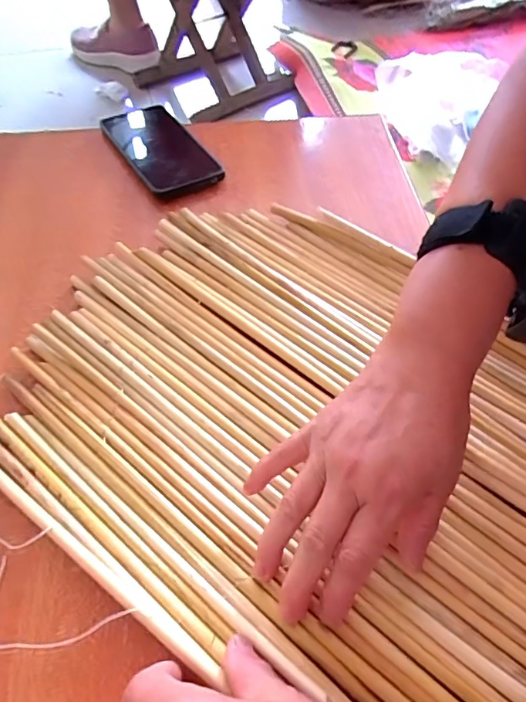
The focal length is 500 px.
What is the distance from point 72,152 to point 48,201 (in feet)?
0.277

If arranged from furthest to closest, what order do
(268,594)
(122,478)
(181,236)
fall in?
1. (181,236)
2. (122,478)
3. (268,594)

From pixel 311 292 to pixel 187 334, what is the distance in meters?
0.109

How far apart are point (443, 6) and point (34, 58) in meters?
0.996

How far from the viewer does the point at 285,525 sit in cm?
26.5

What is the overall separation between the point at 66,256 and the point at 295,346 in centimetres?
23.0

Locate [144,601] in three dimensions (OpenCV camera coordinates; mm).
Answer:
(-66, 141, 274)

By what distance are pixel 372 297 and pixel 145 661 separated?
303mm

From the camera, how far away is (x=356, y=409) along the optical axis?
0.272 meters

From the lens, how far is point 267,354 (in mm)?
385

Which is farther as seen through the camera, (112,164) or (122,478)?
(112,164)

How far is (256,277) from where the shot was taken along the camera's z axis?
42.8 cm

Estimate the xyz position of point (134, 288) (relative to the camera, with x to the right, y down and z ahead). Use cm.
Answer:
(-10.5, -5.0, 42.9)

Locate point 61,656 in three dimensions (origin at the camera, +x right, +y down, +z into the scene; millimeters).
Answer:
(-109, 167, 268)

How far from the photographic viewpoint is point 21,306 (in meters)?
0.433

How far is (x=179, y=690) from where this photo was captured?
0.651 ft

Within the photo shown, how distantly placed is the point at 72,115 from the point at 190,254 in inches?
35.03

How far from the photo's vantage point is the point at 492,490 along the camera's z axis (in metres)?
0.299

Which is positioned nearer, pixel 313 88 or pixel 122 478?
pixel 122 478

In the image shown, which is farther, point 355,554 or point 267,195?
point 267,195

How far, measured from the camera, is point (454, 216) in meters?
0.281

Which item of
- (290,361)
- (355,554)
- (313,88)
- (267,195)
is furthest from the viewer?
(313,88)

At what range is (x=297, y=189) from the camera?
20.79 inches
